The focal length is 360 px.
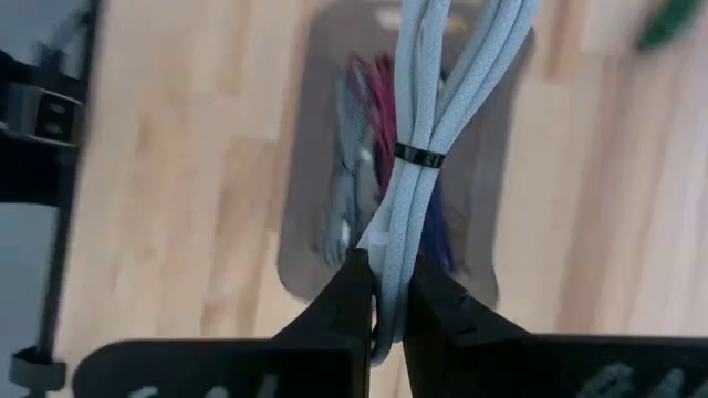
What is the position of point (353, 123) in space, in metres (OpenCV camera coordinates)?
(0.003, -0.067, 0.306)

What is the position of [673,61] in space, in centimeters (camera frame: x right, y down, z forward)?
(24.5, -10.7, 27.0)

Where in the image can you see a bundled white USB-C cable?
(426,144)

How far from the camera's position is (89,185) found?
346 millimetres

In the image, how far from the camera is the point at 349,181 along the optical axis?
0.990 feet

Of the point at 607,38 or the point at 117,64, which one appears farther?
the point at 117,64

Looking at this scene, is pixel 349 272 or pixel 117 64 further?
pixel 117 64

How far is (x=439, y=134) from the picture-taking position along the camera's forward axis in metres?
0.085

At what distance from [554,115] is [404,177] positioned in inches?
9.99

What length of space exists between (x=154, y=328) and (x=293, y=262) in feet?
0.504

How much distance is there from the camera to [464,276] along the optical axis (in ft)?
0.964

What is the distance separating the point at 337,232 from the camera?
0.977 ft

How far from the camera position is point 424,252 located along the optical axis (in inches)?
11.14

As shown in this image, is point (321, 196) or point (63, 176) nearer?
point (321, 196)

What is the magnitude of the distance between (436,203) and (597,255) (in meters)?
0.132

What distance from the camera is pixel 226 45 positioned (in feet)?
1.069

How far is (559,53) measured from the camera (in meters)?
0.282

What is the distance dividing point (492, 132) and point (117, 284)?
370mm
